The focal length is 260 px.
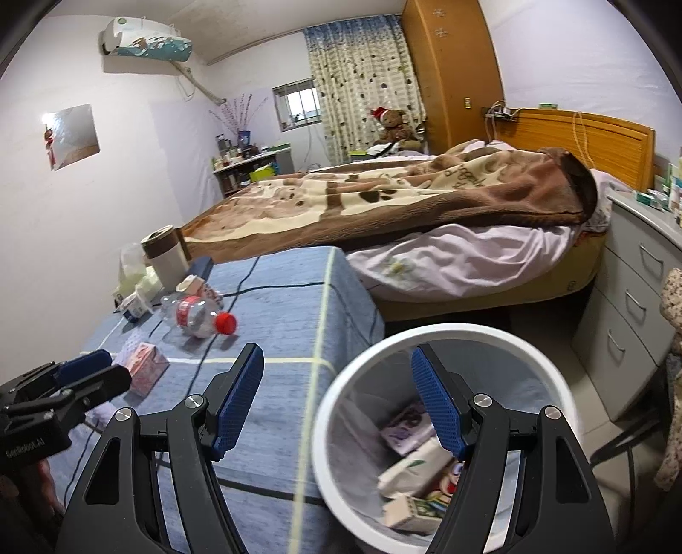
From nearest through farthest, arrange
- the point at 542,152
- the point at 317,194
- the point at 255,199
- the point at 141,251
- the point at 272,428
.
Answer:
the point at 272,428 < the point at 141,251 < the point at 542,152 < the point at 317,194 < the point at 255,199

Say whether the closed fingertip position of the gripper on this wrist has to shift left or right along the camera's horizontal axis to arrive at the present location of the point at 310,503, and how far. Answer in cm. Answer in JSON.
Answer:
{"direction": "left", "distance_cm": 1.9}

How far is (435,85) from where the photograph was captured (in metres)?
1.485

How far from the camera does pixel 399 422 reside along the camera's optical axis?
294 mm

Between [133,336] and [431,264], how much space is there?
2.005 ft

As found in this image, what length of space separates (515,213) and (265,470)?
2.377 ft

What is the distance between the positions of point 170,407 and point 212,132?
2.834 metres

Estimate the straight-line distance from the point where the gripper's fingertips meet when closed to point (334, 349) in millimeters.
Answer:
182

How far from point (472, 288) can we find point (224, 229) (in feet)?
2.907

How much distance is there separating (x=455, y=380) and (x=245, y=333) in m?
0.307

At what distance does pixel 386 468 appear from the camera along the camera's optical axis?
257 mm

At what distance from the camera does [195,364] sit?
0.303 metres

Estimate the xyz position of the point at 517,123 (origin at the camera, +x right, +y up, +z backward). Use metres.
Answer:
(1.212, 1.053, -1.179)

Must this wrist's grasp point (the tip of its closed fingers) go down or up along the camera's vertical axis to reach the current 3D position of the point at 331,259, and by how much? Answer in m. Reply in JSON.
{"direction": "up", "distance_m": 0.078}

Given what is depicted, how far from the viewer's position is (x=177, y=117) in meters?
1.671

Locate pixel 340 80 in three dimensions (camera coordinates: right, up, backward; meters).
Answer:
(0.064, 1.984, -2.016)

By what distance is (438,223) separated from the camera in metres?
0.588

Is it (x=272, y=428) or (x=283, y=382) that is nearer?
(x=272, y=428)

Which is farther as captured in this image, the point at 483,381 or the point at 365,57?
the point at 365,57

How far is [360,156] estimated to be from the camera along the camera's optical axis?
223.7 centimetres

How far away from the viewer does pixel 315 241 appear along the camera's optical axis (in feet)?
1.987

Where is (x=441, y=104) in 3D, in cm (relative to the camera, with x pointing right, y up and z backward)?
(80.5, 133.5, -151.0)

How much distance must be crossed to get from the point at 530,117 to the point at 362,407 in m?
1.792

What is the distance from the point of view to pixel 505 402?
22.7 centimetres

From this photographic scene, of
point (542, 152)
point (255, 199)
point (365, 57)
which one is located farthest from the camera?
point (365, 57)

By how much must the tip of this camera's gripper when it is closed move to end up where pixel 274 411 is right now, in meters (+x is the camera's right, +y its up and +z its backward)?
(-0.059, -0.088, -0.099)

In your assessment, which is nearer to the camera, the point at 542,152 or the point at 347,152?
the point at 542,152
